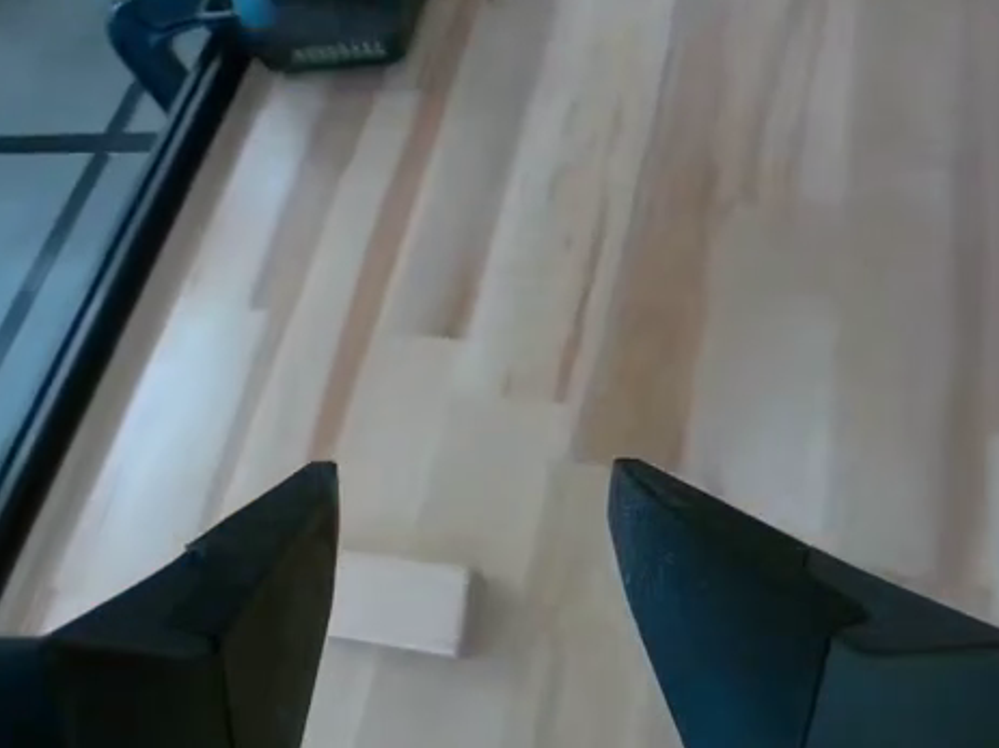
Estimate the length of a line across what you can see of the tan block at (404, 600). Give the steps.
Actual size ≈ 3.0 cm
Opposite edges: (395, 648), (413, 559)
Size in the image = √((413 - 395)² + (648 - 559)²) = 91 px
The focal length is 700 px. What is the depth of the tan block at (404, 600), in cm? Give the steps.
Distance from the camera = focal length · actual size / size in the image = 700 · 3.0 / 91 = 23.1 cm
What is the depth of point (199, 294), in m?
0.351
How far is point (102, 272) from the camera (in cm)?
36.1
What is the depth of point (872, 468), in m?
0.222
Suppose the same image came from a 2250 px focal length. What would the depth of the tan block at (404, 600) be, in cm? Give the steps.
Distance from the camera = focal length · actual size / size in the image = 2250 · 3.0 / 91 = 74.2 cm
